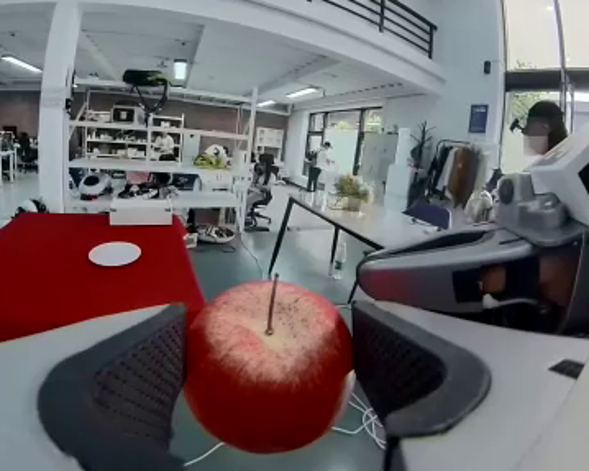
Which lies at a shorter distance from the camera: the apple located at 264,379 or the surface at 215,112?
the apple located at 264,379
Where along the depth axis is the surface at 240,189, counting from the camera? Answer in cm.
roughly 313.7 centimeters
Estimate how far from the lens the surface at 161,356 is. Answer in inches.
roughly 2.9 inches
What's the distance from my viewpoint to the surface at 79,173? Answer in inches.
roughly 90.0 inches
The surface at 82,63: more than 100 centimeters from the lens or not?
yes
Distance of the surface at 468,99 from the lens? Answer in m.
roughly 3.245 meters
